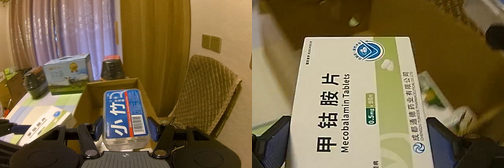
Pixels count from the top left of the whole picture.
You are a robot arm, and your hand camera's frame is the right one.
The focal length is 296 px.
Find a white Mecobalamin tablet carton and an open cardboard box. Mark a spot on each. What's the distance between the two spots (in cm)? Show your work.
White Mecobalamin tablet carton: pixel (358, 112), depth: about 14.8 cm
Open cardboard box: pixel (445, 44), depth: about 40.2 cm
Difference across the image: about 12.6 cm
Depth difference = 40.2 - 14.8 = 25.4 cm
Total distance = sqrt(difference across the image^2 + depth difference^2) = sqrt(12.6^2 + 25.4^2) = 28.4 cm
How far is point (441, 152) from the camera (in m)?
0.120
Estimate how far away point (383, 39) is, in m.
0.187
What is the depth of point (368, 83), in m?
0.161
